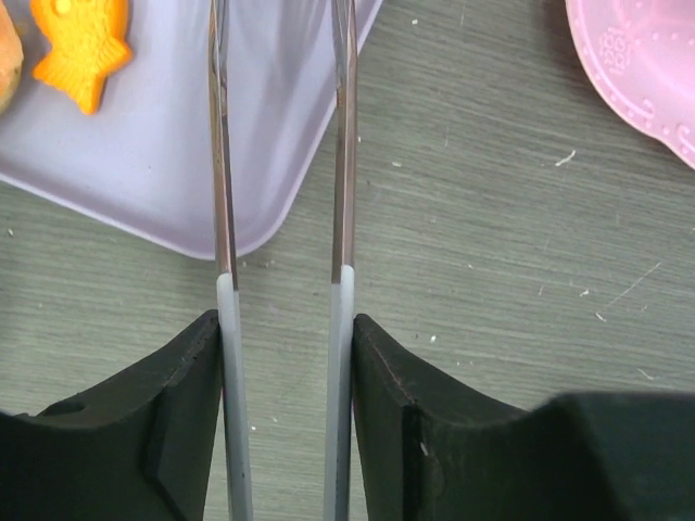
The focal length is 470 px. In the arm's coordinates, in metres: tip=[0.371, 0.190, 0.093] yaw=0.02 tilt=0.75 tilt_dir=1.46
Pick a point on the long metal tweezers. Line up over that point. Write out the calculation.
Long metal tweezers: pixel (342, 404)
Spot straight below the gripper: (268, 283)
Offset right in the picture: about 0.016 m
Offset up in the picture: about -0.021 m
Picture right, in the arm's axes = (cos(yaw), sin(yaw)) = (cos(0.02), sin(0.02)) = (1.000, 0.020)
Picture up, in the arm's axes = (-sin(yaw), cos(yaw)) = (-0.020, 1.000)
Move = offset right * picture right + offset up * picture up = 0.016 * (1.000, 0.020) + (-0.021) * (-0.020, 1.000) = (0.016, -0.021) m
Target = tip + move = (0.371, 0.190) + (0.016, -0.021) = (0.387, 0.169) m
Distance to move = sqrt(0.016^2 + (-0.021)^2) = 0.026 m
Lined up already (within 0.02 m)? 0.026 >= 0.02, so no
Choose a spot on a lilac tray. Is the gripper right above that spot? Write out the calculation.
Lilac tray: pixel (118, 165)
Spot straight below the gripper: (268, 283)
Offset right in the picture: about -0.066 m
Offset up in the picture: about 0.055 m
Picture right, in the arm's axes = (cos(yaw), sin(yaw)) = (cos(0.02), sin(0.02)) = (1.000, 0.020)
Picture up, in the arm's axes = (-sin(yaw), cos(yaw)) = (-0.020, 1.000)
Move = offset right * picture right + offset up * picture up = -0.066 * (1.000, 0.020) + 0.055 * (-0.020, 1.000) = (-0.067, 0.054) m
Target = tip + move = (0.371, 0.190) + (-0.067, 0.054) = (0.304, 0.244) m
Distance to move = sqrt((-0.067)^2 + 0.054^2) = 0.086 m
Lined up (within 0.02 m)? 0.086 >= 0.02, so no
